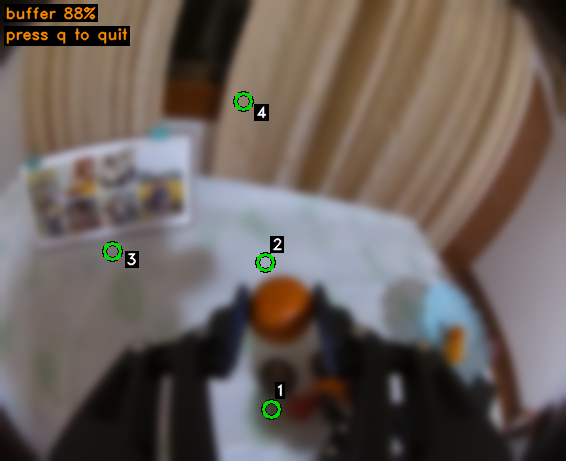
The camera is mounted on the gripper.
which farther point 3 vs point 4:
Point 4
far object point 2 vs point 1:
Point 2
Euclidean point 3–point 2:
10 in
